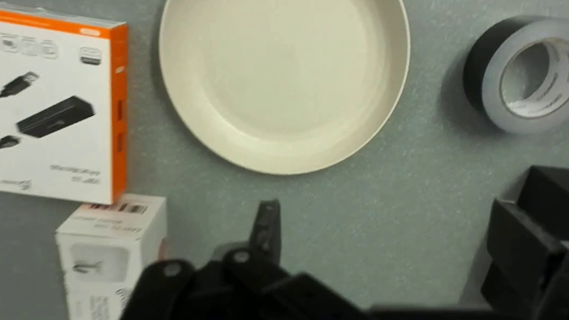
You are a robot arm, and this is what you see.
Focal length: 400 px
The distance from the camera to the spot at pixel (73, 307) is 18 in.
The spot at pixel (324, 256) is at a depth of 21 in.
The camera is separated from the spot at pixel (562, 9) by 16 in.
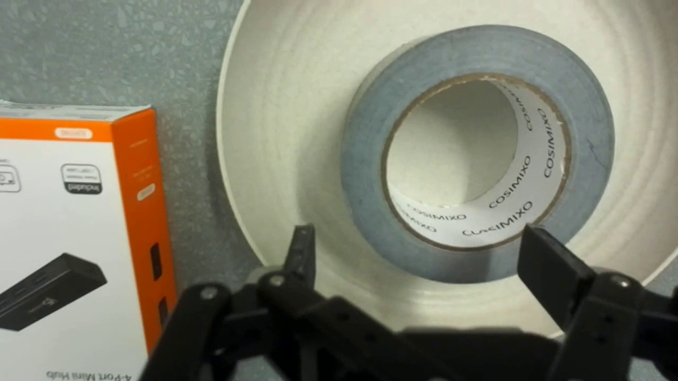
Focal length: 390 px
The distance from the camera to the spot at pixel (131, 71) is 9 in.
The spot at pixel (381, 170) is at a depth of 7 in.
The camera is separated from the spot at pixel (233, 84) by 8 in.
